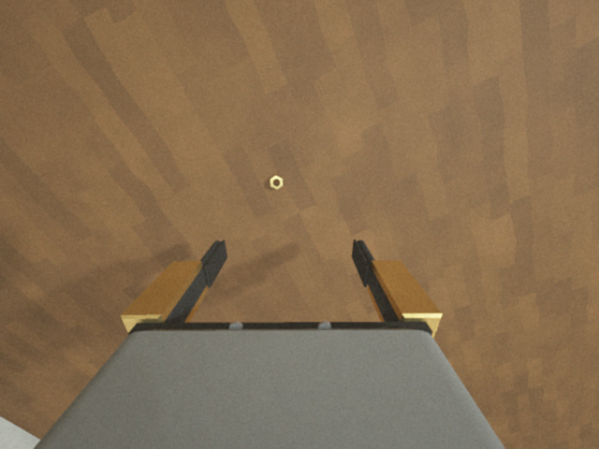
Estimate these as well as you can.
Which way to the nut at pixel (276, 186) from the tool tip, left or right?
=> left
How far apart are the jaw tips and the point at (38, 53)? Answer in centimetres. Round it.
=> 21
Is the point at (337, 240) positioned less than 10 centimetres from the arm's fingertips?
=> yes
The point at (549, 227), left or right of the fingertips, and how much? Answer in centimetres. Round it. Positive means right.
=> +25
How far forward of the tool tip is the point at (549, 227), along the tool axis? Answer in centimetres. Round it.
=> 5
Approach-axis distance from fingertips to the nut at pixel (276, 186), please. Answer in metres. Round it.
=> 0.03
